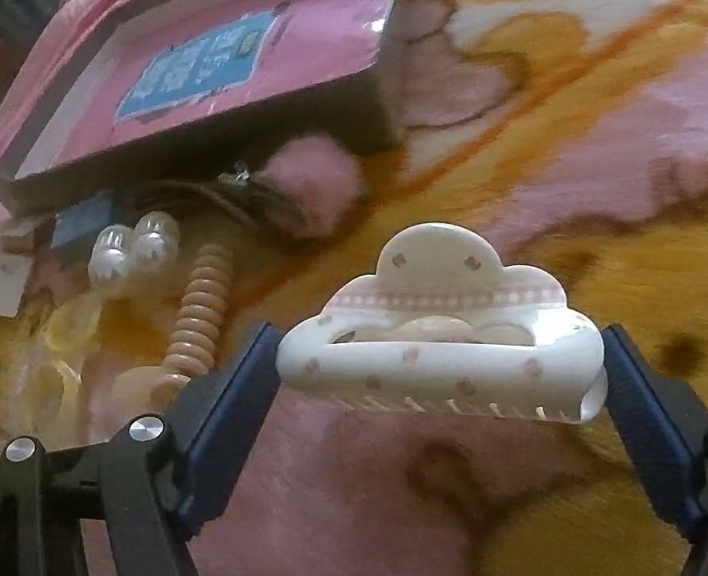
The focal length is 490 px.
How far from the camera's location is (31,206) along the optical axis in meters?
0.272

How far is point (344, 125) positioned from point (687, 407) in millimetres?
163

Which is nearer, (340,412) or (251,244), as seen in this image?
(340,412)

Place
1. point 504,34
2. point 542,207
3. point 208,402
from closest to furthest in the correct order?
point 208,402, point 542,207, point 504,34

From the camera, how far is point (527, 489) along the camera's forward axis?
0.392 feet

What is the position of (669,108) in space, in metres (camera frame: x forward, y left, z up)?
(0.157, -0.128, 0.070)

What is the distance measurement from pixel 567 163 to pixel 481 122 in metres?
0.045

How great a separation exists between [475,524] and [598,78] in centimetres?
18.4

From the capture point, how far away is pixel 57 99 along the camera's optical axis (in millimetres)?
335

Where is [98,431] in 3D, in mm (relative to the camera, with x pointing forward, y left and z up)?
(178, 108, -63)

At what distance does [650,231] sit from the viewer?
13.7 centimetres

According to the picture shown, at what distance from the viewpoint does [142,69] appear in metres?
0.342

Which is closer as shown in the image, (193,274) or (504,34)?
(193,274)

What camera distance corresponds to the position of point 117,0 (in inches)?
20.88

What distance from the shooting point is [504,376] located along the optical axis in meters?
0.091

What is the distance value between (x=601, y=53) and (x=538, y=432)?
0.173 metres

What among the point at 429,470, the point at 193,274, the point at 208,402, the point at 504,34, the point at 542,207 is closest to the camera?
the point at 208,402

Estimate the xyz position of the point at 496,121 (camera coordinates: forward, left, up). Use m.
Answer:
(0.188, -0.059, 0.070)

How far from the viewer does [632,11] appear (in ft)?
0.621

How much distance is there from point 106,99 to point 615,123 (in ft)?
1.219

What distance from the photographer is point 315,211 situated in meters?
0.171

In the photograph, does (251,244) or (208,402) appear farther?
(251,244)

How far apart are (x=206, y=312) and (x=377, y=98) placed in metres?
0.105
